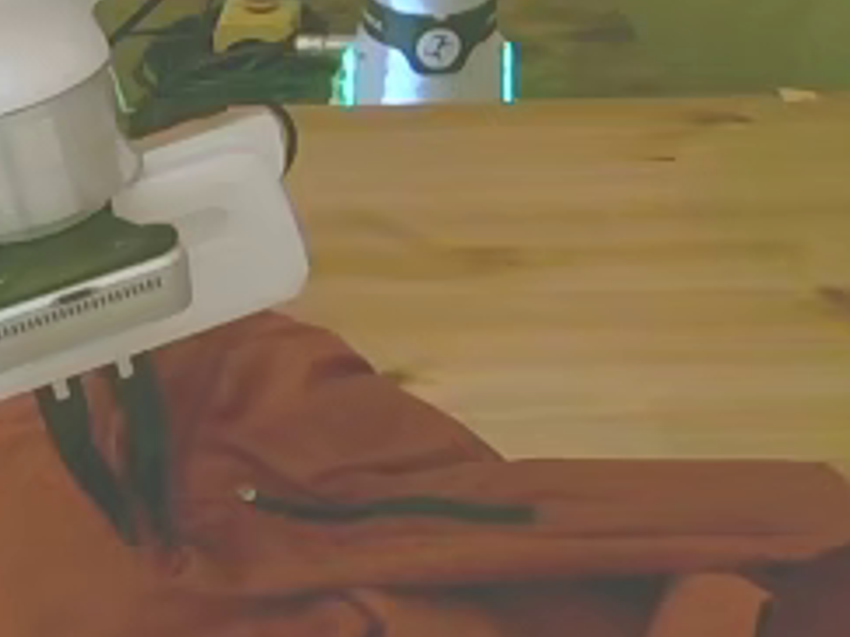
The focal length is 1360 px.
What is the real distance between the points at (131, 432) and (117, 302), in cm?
6.6
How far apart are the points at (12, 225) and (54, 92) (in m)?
0.051
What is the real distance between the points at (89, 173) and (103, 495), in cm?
16.3
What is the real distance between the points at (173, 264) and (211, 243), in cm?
1.8
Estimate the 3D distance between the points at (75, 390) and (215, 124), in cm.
12.6
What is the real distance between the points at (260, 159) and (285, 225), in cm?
3.1
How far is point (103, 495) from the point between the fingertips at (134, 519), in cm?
3.0
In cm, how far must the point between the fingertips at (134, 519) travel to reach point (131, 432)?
5.4
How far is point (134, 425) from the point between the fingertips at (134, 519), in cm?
5.7
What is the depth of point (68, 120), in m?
0.490
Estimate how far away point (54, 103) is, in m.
0.485
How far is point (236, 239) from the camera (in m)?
0.552
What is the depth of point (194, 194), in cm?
53.9
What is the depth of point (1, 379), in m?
0.546
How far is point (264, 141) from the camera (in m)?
0.555
